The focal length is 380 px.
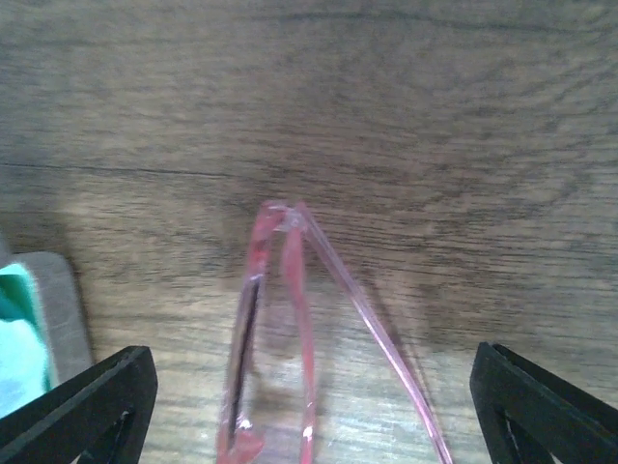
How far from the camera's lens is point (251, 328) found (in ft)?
0.391

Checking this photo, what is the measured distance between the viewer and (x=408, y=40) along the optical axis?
98mm

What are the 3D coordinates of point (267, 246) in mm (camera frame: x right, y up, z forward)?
(-12, -5, 114)

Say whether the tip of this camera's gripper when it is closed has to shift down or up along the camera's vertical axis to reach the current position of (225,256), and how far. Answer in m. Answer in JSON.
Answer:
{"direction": "up", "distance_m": 0.027}

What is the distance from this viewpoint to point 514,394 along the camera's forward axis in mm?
76

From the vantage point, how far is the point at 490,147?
0.098 metres

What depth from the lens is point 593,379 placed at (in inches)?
3.95

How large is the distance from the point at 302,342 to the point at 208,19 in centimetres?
10.0

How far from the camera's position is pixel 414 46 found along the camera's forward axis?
9.8cm

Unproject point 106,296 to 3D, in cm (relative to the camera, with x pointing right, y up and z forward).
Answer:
(-6.9, -2.2, 12.9)

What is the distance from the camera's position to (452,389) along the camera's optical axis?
10.9 cm

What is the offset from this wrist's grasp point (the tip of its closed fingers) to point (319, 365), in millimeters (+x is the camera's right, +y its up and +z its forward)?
(2, -7, 21)

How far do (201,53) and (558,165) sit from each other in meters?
0.103

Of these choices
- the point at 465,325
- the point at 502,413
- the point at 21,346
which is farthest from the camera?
the point at 21,346

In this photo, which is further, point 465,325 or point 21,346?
point 21,346

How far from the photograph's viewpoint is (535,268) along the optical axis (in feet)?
0.327

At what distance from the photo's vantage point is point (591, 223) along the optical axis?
0.313 feet

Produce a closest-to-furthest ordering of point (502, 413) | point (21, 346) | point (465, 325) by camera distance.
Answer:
1. point (502, 413)
2. point (465, 325)
3. point (21, 346)

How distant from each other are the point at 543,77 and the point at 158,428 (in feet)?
0.525

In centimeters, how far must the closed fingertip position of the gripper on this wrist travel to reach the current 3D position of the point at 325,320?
2.1

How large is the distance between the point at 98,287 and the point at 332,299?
8.1 centimetres

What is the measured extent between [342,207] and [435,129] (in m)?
0.033

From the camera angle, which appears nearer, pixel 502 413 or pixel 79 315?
pixel 502 413

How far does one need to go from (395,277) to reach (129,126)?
9.4 centimetres

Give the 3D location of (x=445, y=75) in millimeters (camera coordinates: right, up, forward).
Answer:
(36, 41, 98)

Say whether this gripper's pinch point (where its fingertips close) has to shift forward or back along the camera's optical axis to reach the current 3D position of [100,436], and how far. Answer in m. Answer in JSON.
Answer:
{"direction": "back", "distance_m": 0.017}
